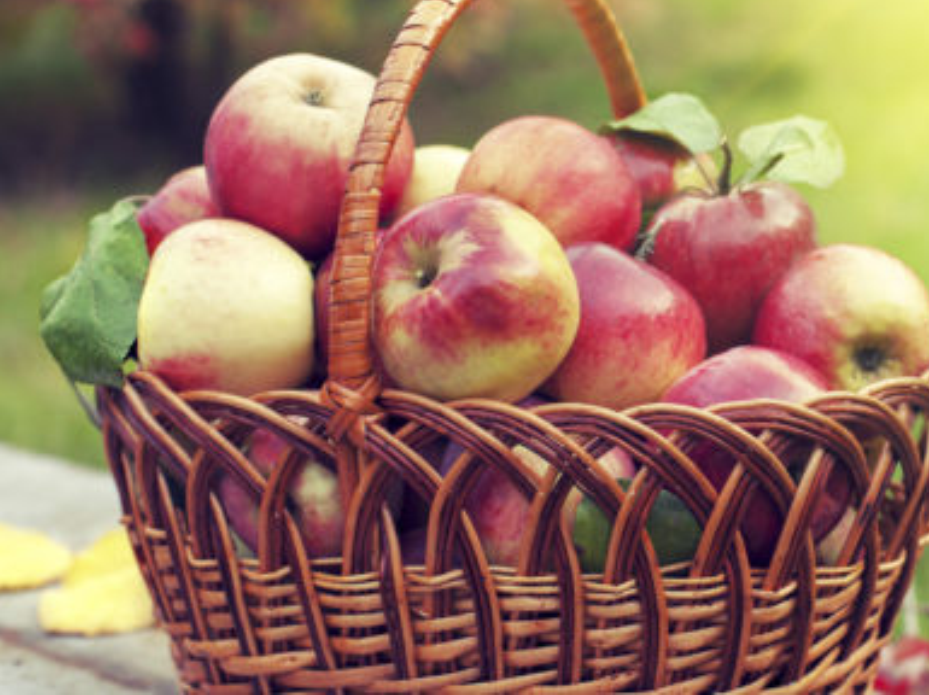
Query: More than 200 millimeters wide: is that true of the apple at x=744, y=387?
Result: Nope
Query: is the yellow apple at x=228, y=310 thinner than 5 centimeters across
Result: Nope
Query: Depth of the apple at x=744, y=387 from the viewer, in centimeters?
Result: 73.6 centimeters
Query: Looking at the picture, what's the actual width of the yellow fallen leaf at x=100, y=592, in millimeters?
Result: 54 millimeters
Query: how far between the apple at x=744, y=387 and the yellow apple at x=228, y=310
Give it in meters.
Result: 0.195 meters
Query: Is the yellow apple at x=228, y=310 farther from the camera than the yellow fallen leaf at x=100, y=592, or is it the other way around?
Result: The yellow fallen leaf
